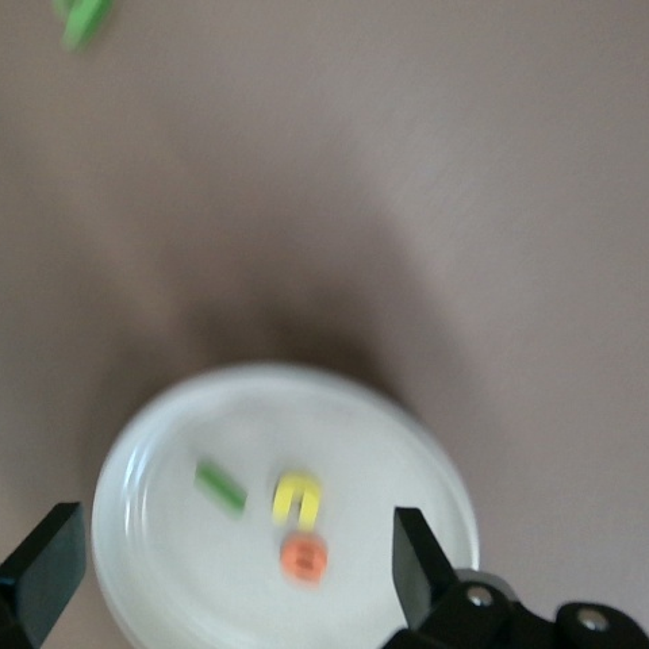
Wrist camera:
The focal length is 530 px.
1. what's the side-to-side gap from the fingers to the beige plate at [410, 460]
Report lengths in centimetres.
7.8 centimetres to the right.
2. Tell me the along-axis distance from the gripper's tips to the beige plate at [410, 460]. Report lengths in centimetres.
9.7 centimetres.
